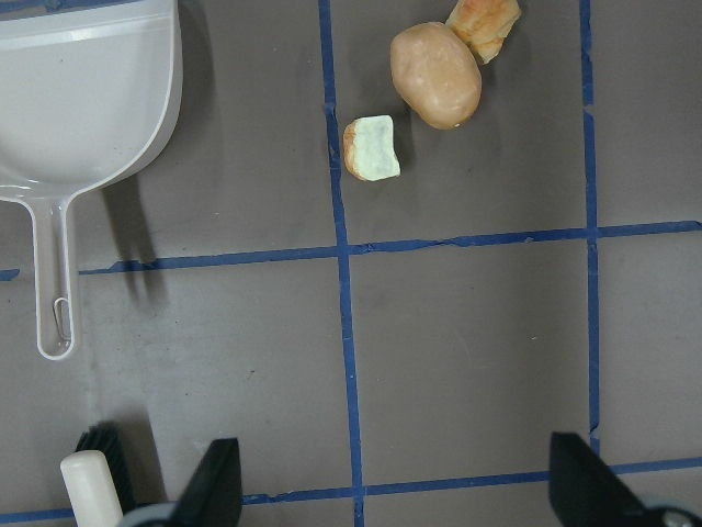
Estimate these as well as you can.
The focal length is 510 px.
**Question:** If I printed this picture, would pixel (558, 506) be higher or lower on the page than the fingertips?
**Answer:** lower

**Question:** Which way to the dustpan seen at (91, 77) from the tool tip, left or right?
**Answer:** left

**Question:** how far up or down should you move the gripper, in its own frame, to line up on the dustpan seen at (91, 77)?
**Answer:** 19.0 cm up

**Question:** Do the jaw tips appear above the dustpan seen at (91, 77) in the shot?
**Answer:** no

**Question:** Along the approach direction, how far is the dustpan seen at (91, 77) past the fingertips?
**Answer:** 31.6 cm

